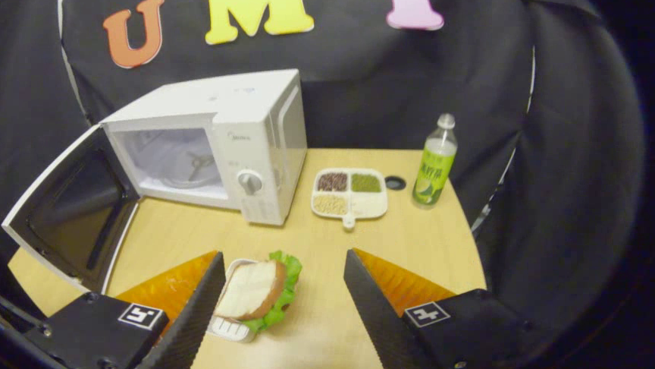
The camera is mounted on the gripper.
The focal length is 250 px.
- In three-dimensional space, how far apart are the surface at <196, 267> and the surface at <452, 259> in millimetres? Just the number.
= 439
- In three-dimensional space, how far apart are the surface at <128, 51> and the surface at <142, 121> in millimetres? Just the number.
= 559
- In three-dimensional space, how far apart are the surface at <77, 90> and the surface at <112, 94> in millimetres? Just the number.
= 252
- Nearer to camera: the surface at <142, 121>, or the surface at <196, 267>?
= surface at <196, 267>
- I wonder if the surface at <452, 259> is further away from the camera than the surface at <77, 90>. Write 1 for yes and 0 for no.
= 0
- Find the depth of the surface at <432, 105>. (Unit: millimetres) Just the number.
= 699
